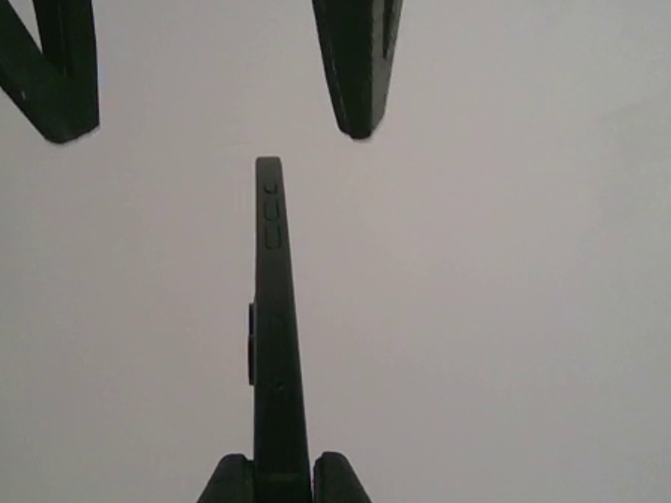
Input: What's the straight distance from point <93, 53> over to the cased phone at <275, 317>? Answer in centimetres. A rough figure will do. Reply in plain English.
Output: Estimated: 9 cm.
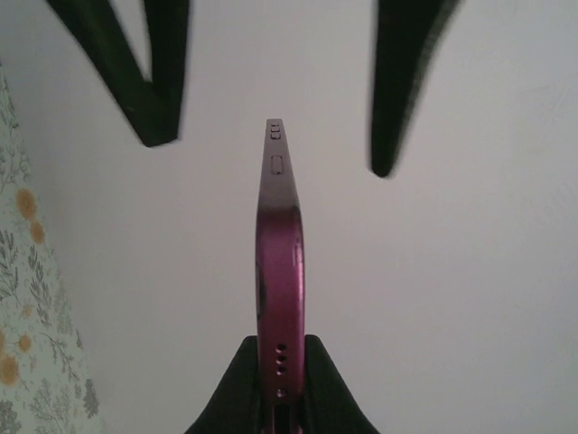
Input: What's the straight distance from the magenta phone case at <280, 262> over to point <175, 353>? Answer in centimetres. A rough figure will do. Reply in plain English.
Output: Estimated: 58 cm.
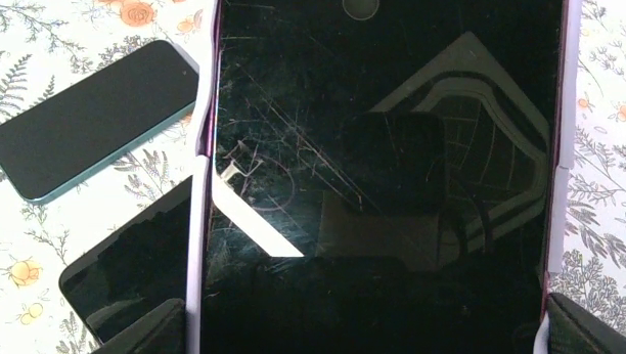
Input: What's the straight distance from the phone at <385, 125> over to point <45, 49>? Answer in centimetres. A rough figure will do. Reply in plain English.
Output: Estimated: 38 cm.
